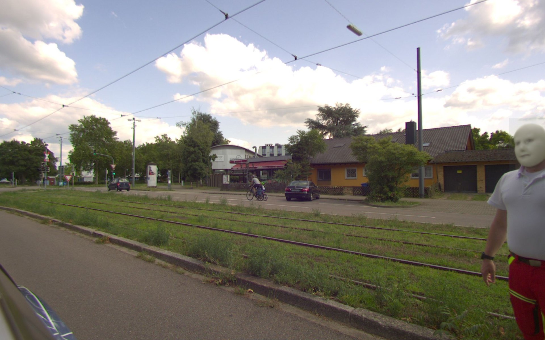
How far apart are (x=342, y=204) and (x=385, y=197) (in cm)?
273

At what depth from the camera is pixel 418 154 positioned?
645 inches

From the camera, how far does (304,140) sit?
33.8 metres

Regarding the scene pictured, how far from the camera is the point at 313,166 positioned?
115 feet

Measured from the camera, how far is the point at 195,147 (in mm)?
44893

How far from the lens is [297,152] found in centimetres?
3270

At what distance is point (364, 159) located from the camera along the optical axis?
64.5 feet

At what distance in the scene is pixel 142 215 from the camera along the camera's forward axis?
11.5 metres

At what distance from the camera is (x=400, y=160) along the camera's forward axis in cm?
1759

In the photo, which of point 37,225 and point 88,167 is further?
point 88,167

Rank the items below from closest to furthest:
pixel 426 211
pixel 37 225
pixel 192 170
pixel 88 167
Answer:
pixel 37 225 < pixel 426 211 < pixel 192 170 < pixel 88 167

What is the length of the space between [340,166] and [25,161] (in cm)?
8365

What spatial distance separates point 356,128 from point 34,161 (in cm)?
8293

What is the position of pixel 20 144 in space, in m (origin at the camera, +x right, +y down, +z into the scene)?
(-67.66, -6.49, 77.30)

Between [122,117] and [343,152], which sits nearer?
[122,117]

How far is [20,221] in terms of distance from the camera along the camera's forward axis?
9.71 m

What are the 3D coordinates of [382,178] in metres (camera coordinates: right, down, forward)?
(7.60, 0.60, 18.92)

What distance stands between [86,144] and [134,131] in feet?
117

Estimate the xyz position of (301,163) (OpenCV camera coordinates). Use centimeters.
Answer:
(378, -63, 3265)

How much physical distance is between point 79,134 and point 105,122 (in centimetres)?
702

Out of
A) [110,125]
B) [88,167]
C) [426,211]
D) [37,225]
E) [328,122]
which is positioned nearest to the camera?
[37,225]

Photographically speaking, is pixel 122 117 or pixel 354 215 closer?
pixel 354 215

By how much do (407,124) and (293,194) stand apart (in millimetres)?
19941
